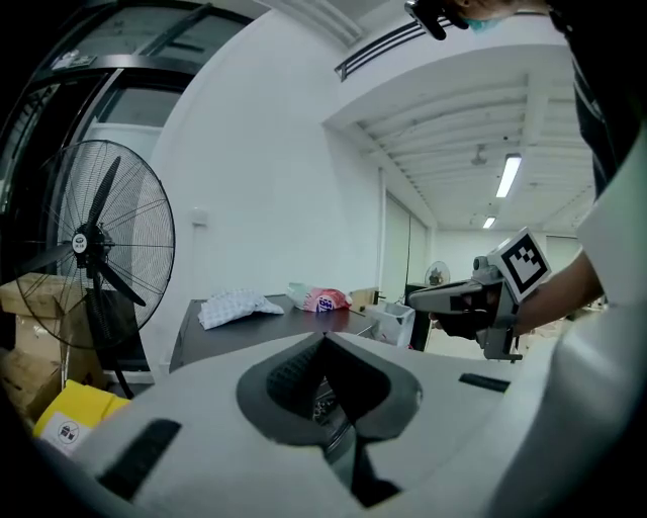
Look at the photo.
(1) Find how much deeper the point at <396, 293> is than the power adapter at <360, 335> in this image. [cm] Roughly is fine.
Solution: Not in the image.
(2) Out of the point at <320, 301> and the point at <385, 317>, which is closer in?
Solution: The point at <320, 301>.
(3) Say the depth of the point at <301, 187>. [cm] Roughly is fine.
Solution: 115 cm.
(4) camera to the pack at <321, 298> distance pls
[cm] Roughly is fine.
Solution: 57 cm.
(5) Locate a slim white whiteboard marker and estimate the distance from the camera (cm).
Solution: No slim white whiteboard marker in this image.
